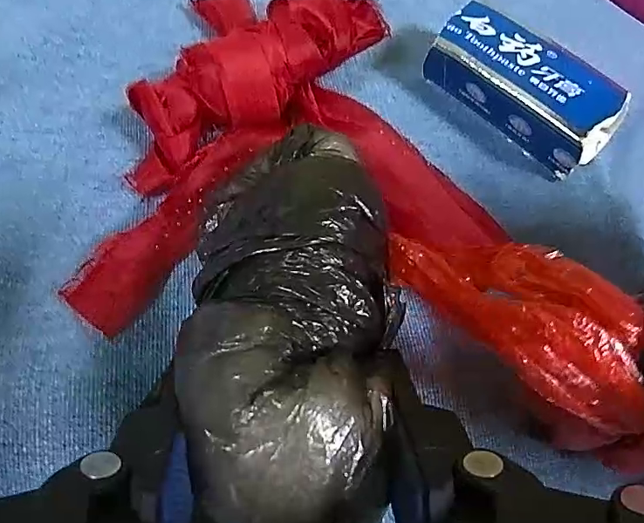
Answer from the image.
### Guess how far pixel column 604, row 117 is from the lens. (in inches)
7.7

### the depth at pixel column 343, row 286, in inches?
4.6

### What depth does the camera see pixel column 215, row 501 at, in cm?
8.9

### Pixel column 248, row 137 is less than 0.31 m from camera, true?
yes

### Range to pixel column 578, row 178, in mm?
231

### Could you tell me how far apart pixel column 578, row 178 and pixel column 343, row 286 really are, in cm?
17.0

